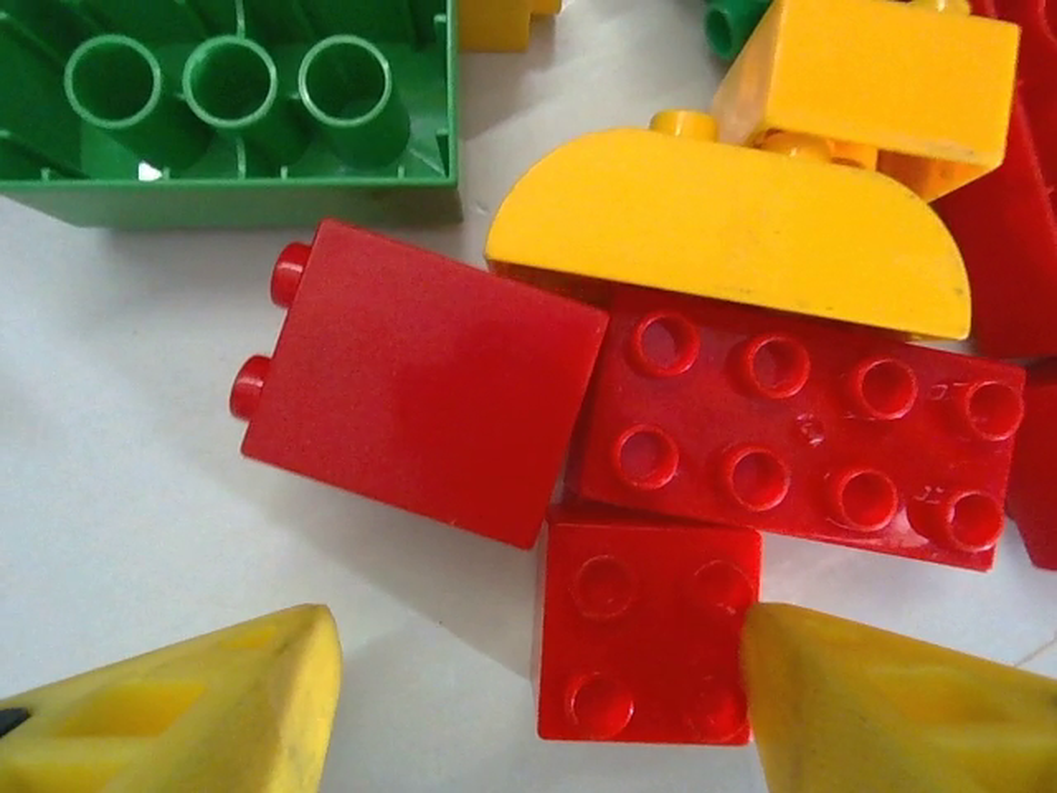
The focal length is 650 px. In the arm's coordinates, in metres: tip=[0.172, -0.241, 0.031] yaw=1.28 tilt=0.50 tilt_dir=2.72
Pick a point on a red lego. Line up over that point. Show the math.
Red lego: pixel (648, 598)
Going straight down, the gripper lands at: (540, 637)
Offset right in the picture ≈ 0.016 m
Offset up in the picture ≈ 0.005 m
Picture right, in the arm's axes = (cos(yaw), sin(yaw)) = (cos(1.28), sin(1.28)) = (0.287, 0.958)
Picture up, in the arm's axes = (-sin(yaw), cos(yaw)) = (-0.958, 0.287)
Move = offset right · picture right + offset up · picture up = 0.016 · (0.287, 0.958) + 0.005 · (-0.958, 0.287) = (0.000, 0.017) m
Goal = tip + move = (0.172, -0.241) + (0.000, 0.017) = (0.172, -0.224) m
Length of the move = √(0.000² + 0.017²) = 0.017 m
Lined up to begin with (within 0.02 m)? 0.017 < 0.02, so yes
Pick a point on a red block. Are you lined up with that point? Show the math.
Red block: pixel (420, 387)
Going straight down, the gripper lands at: (540, 637)
Offset right in the picture ≈ -0.015 m
Offset up in the picture ≈ 0.035 m
Picture right, in the arm's axes = (cos(yaw), sin(yaw)) = (cos(1.28), sin(1.28)) = (0.287, 0.958)
Picture up, in the arm's axes = (-sin(yaw), cos(yaw)) = (-0.958, 0.287)
Move = offset right · picture right + offset up · picture up = -0.015 · (0.287, 0.958) + 0.035 · (-0.958, 0.287) = (-0.038, -0.004) m
Goal = tip + move = (0.172, -0.241) + (-0.038, -0.004) = (0.134, -0.245) m
Length of the move = √((-0.038)² + (-0.004)²) = 0.038 m
Lined up (within 0.02 m)? 0.038 ≥ 0.02, so no
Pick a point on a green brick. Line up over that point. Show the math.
Green brick: pixel (156, 114)
Going straight down, the gripper lands at: (540, 637)
Offset right in the picture ≈ -0.052 m
Offset up in the picture ≈ 0.074 m
Picture right, in the arm's axes = (cos(yaw), sin(yaw)) = (cos(1.28), sin(1.28)) = (0.287, 0.958)
Picture up, in the arm's axes = (-sin(yaw), cos(yaw)) = (-0.958, 0.287)
Move = offset right · picture right + offset up · picture up = -0.052 · (0.287, 0.958) + 0.074 · (-0.958, 0.287) = (-0.086, -0.029) m
Goal = tip + move = (0.172, -0.241) + (-0.086, -0.029) = (0.086, -0.270) m
Length of the move = √((-0.086)² + (-0.029)²) = 0.091 m
Lined up to begin with (within 0.02 m)? 0.091 ≥ 0.02, so no
